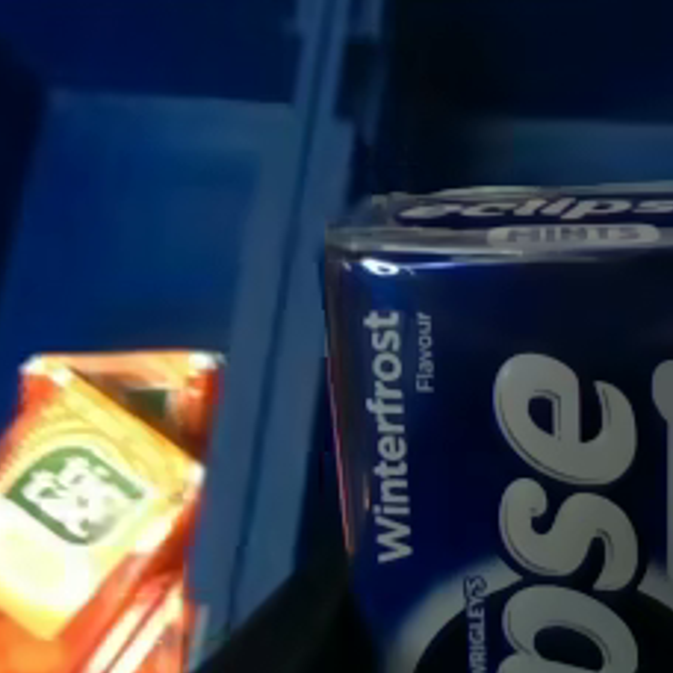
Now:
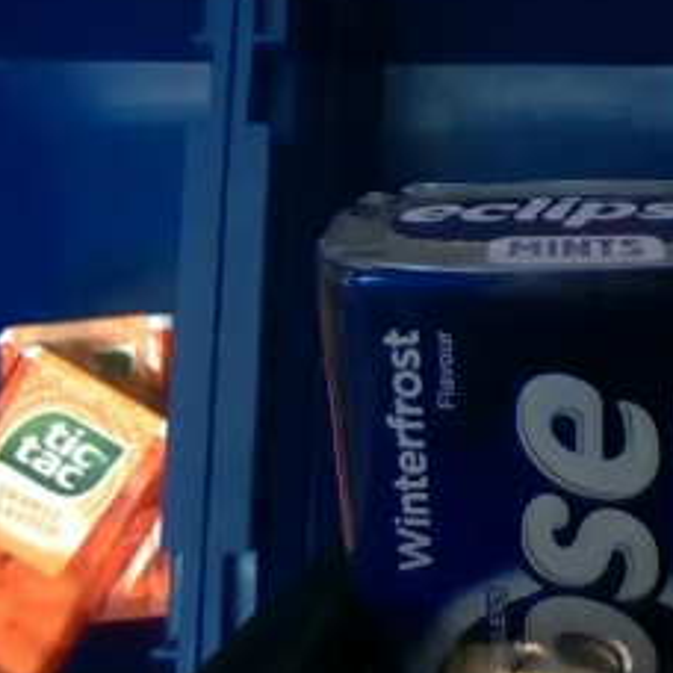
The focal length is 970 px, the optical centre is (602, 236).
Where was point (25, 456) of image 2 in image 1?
[35, 494]
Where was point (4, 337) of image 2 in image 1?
[31, 366]
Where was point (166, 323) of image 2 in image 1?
[212, 362]
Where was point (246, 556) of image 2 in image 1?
hidden
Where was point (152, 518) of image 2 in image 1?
[168, 583]
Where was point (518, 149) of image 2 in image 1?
hidden
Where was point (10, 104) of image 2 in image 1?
[75, 137]
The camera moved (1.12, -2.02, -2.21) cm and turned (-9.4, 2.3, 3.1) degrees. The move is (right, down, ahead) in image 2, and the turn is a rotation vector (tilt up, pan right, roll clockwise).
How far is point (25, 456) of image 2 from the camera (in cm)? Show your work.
Match in image 1: (35, 494)
Lens distortion: small
With the camera's turn undone = (35, 494) rotated by (9.4, -2.3, -3.1) degrees = (11, 364)
Disparity in y = 364 - 456 = -92 px
Pixels from centre = 364 - 236 = 128 px
Depth = (focal length · move down - pixels from centre · move ahead) / disparity = (970 · (-2.02) - 128 · (-2.21)) / (-92) = (-1959.4 - (-282.88)) / (-92) = -1676.52 / (-92) = 18.2 cm
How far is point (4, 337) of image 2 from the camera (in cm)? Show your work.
Match in image 1: (31, 366)
Lens distortion: small
With the camera's turn undone = (31, 366) rotated by (9.4, -2.3, -3.1) degrees = (-12, 239)
Disparity in y = 239 - 337 = -98 px
Pixels from centre = 239 - 236 = 3 px
Depth = (focal length · move down - pixels from centre · move ahead) / disparity = (970 · (-2.02) - 3 · (-2.21)) / (-98) = (-1959.4 - (-6.63)) / (-98) = -1952.77 / (-98) = 19.9 cm
